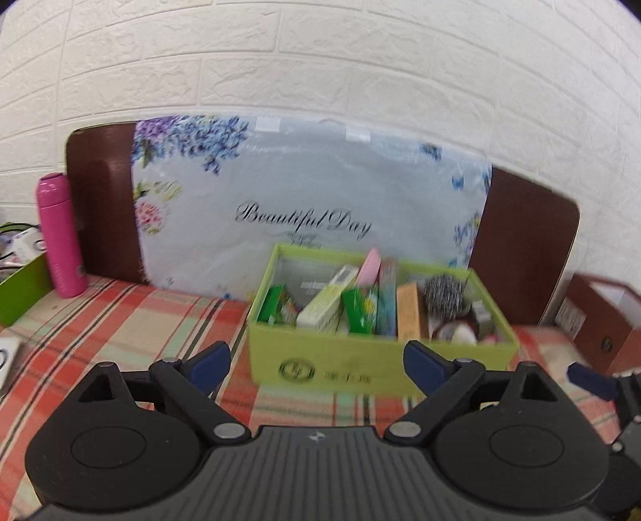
**Say how far the green carton at (361, 315) is from the floral board at (301, 188).
[A] 16.7 centimeters [B] 31.2 centimeters**
[A] 16.7 centimeters

**How far away from the viewer does the green box at (377, 367) sit?
[A] 26.8 centimeters [B] 18.1 centimeters**
[A] 26.8 centimeters

**What depth would a depth sensor at the camera report for the plaid counter at (132, 317)?
[A] 34.9 centimeters [B] 21.1 centimeters**
[A] 34.9 centimeters

**Could you check if the green carton at (361, 315) is closer to the camera than 21 centimeters?
[A] No [B] Yes**
[A] No

**In this picture, how far from the camera is the spot at (479, 94)?
[A] 16.6 centimeters [B] 30.1 centimeters**
[B] 30.1 centimeters

**Find which of the spot at (298, 439) and the spot at (73, 297) lies farther from the camera.
[A] the spot at (73, 297) [B] the spot at (298, 439)**
[A] the spot at (73, 297)

**What's the range from the camera to the floral board at (301, 188)?
[A] 18.2 centimeters [B] 131.8 centimeters [C] 35.2 centimeters [D] 68.1 centimeters**
[C] 35.2 centimeters

**So how far is the green box at (377, 367) from the plaid counter at (132, 317)?
[A] 32.0 centimeters [B] 87.3 centimeters [C] 52.8 centimeters [D] 19.4 centimeters**
[A] 32.0 centimeters

